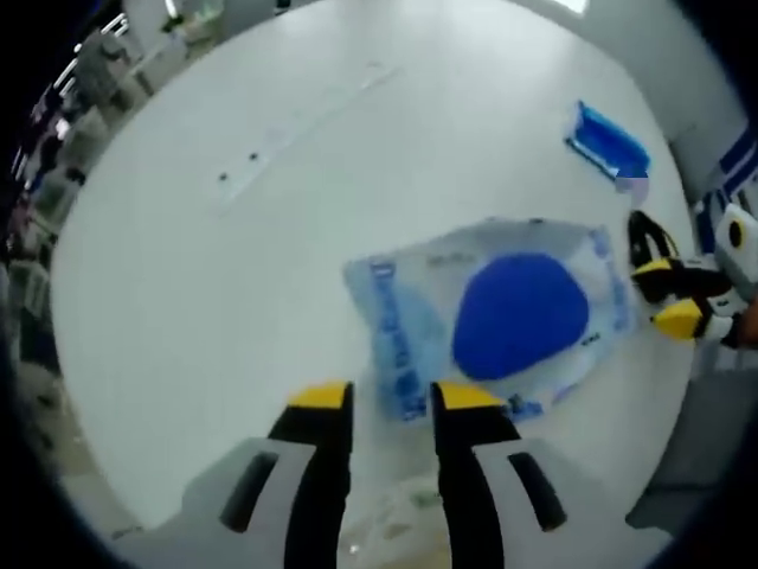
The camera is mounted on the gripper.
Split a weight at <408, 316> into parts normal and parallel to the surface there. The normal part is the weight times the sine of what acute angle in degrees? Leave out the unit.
65

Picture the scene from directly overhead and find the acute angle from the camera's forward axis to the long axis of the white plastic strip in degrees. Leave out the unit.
45

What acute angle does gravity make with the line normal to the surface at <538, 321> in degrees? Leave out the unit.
2

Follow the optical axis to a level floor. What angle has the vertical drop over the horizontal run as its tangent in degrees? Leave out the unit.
76

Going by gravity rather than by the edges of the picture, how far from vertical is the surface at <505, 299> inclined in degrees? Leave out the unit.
90

